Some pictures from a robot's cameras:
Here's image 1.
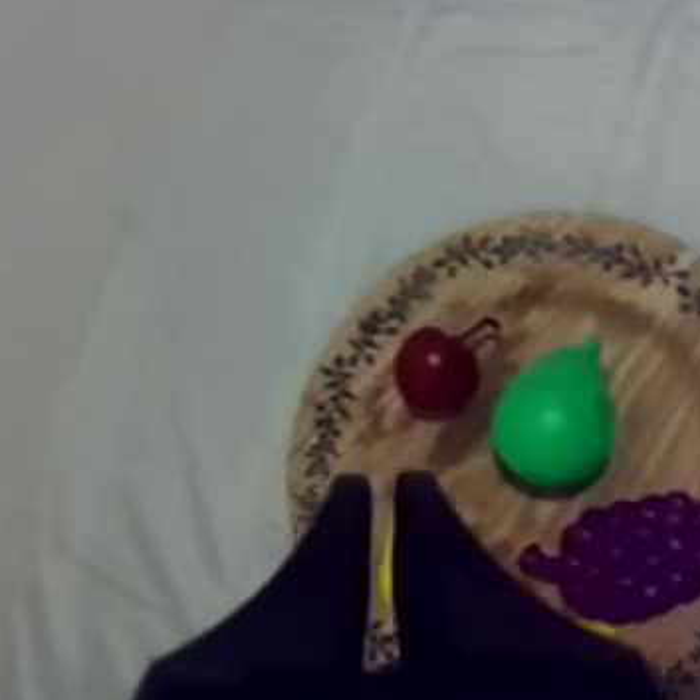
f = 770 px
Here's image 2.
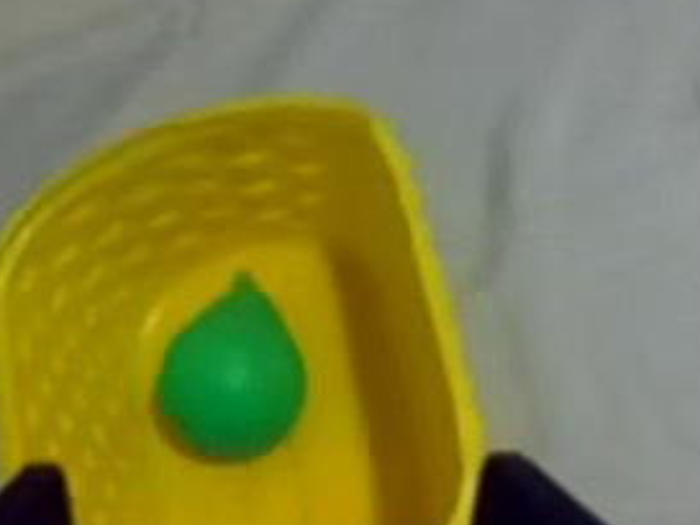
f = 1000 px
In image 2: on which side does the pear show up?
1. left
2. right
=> 1
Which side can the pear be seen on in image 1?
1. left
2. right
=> 2
